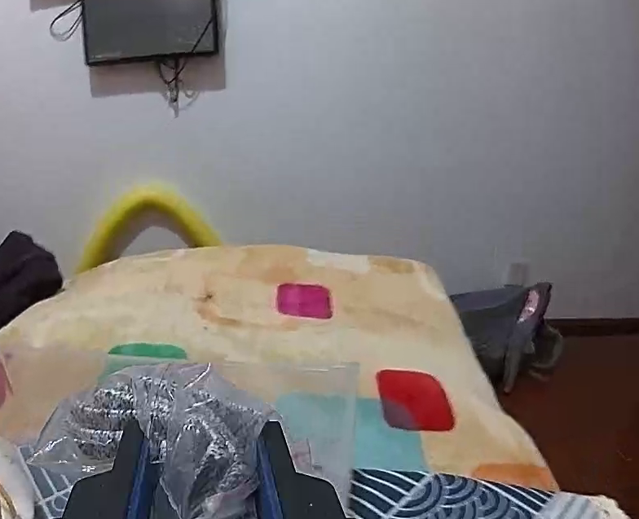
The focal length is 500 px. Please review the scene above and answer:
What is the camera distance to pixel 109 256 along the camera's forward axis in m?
1.555

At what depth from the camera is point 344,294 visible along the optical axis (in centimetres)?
81.1

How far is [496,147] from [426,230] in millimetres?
378

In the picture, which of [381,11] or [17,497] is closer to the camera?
[17,497]

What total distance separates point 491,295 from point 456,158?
46.3 centimetres

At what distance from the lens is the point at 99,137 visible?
4.707 ft

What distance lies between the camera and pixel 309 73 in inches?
57.34

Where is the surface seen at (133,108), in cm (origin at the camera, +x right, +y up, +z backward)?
(-54.5, 47.4, -142.1)

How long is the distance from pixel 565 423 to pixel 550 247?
649 mm

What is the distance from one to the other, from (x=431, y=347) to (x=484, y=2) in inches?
49.69

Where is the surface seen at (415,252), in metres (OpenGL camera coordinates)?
(0.328, 0.029, -1.703)

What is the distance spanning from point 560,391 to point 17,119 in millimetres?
2013

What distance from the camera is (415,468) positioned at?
49.2cm

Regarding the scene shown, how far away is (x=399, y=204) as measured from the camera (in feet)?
5.364

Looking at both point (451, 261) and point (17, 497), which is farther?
point (451, 261)

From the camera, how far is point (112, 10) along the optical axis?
4.073 ft

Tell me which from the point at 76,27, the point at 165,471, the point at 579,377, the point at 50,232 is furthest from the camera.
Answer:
the point at 579,377

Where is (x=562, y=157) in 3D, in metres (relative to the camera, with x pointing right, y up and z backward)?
(0.888, 0.375, -1.640)

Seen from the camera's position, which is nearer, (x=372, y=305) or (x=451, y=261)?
(x=372, y=305)

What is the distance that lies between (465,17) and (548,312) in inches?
44.39

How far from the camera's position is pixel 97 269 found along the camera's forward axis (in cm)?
85.4

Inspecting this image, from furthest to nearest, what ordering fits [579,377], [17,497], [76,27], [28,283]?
[579,377] > [76,27] > [28,283] > [17,497]

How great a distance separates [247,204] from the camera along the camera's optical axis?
157.4cm
